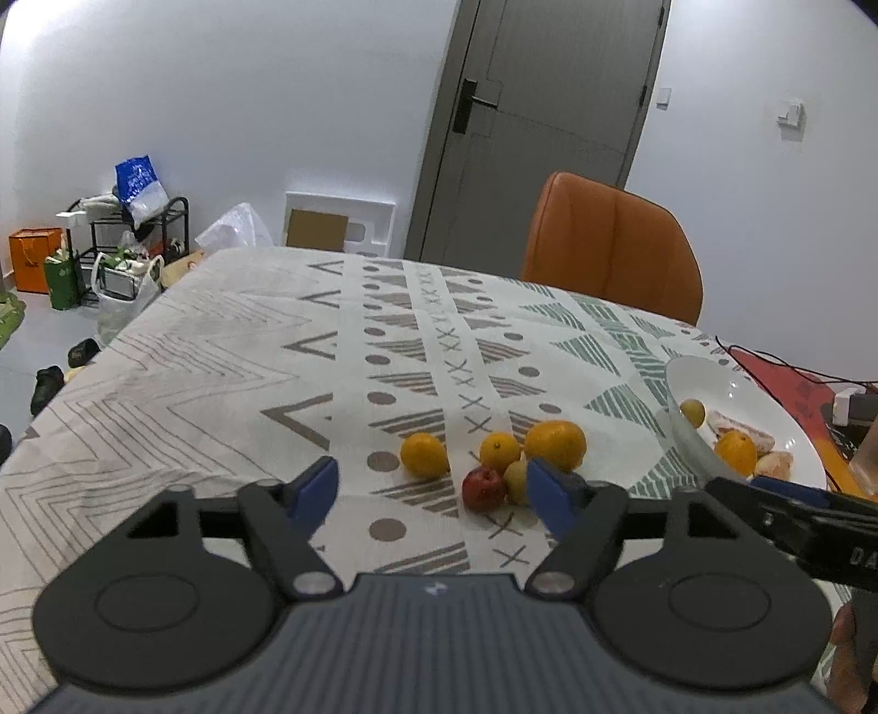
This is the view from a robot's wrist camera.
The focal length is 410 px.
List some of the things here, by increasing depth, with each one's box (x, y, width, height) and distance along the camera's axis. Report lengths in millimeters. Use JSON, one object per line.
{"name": "red fruit", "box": [461, 466, 46, 47], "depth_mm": 207}
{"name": "green fruit", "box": [503, 459, 26, 47], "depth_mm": 214}
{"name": "orange fruit", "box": [399, 432, 51, 47], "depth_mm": 219}
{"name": "orange fruit", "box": [524, 420, 63, 52], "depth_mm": 229}
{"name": "orange fruit", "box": [479, 432, 42, 43], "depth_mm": 229}
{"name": "orange fruit", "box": [714, 430, 44, 47], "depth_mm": 250}
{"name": "green fruit", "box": [680, 399, 26, 30], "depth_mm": 302}
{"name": "white bowl", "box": [666, 356, 160, 133], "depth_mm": 352}
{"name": "brown leather chair", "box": [522, 172, 180, 153], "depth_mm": 733}
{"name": "white plastic bag", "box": [91, 253, 73, 96], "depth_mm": 1212}
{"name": "blue plastic package", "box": [115, 155, 54, 75], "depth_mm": 1240}
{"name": "gray door", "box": [420, 0, 248, 276], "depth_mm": 1320}
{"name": "brown cardboard piece", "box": [161, 250, 44, 39], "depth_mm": 1357}
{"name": "white plastic bag", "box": [195, 203, 80, 52], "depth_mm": 1359}
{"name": "brown cardboard piece", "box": [286, 209, 62, 43], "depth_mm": 1537}

